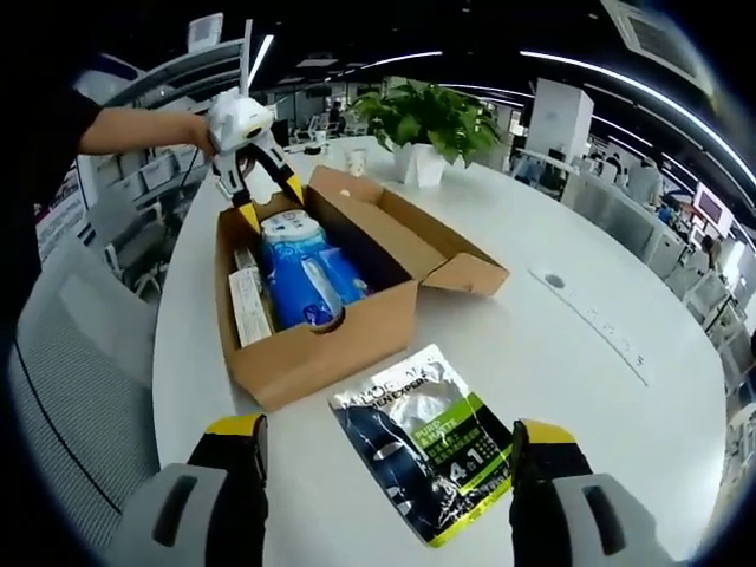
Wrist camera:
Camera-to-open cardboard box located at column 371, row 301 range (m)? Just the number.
0.177
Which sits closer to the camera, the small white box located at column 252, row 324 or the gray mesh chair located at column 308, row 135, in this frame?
small white box
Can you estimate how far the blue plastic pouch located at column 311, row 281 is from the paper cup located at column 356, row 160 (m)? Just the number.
0.582
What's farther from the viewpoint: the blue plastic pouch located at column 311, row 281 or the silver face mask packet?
blue plastic pouch
